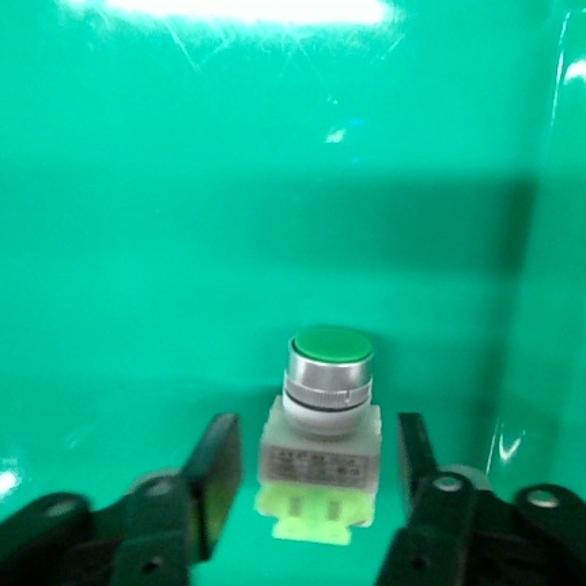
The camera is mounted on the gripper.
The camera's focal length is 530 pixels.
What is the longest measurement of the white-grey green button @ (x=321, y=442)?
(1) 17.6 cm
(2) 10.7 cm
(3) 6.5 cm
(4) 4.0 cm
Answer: 3
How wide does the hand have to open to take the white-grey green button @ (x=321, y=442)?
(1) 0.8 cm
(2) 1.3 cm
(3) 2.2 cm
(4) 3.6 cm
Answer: 4
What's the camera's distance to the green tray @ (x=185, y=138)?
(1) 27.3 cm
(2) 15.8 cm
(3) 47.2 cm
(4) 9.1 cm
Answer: 2
